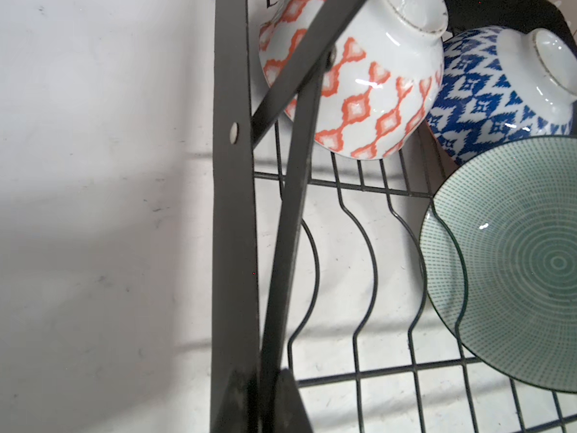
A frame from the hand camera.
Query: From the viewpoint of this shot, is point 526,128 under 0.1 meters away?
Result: No.
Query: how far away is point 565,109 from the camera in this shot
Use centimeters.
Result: Roughly 21.0 centimeters.
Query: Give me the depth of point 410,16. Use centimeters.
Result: Roughly 15.7 centimeters.
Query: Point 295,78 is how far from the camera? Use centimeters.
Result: Roughly 8.8 centimeters.
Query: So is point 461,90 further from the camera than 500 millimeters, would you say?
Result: No.
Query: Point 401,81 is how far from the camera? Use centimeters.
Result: Roughly 16.4 centimeters.
